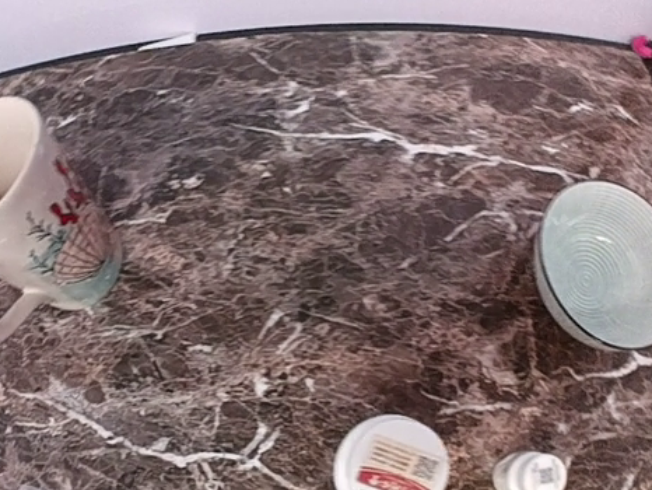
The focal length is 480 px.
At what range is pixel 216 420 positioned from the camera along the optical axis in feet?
0.912

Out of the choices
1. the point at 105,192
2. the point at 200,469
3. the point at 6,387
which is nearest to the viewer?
the point at 200,469

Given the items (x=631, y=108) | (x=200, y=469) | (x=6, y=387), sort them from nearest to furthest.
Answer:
(x=200, y=469) < (x=6, y=387) < (x=631, y=108)

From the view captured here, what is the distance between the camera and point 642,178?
1.155ft

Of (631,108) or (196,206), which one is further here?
(631,108)

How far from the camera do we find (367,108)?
0.383m

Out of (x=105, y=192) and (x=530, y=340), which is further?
(x=105, y=192)

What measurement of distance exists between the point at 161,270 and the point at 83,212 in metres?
0.080

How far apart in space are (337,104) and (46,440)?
0.340 meters

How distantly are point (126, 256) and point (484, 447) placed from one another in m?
0.278

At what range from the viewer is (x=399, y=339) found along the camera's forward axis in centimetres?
29.9

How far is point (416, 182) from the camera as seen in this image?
35.1 centimetres

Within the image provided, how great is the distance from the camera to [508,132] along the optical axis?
1.220 feet

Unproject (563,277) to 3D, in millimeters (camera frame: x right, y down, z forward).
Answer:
(160, 20, 297)

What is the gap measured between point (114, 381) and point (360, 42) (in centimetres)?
35.5

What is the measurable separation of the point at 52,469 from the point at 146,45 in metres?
0.414

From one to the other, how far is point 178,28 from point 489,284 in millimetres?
389

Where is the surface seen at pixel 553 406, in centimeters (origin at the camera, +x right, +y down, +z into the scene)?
(15.0, 10.1, 27.6)

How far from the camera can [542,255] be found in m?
0.259

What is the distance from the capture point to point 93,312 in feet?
1.017

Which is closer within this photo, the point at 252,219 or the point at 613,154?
the point at 252,219

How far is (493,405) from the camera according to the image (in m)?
0.279

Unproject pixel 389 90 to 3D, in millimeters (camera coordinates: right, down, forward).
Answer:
(55, -131, 392)
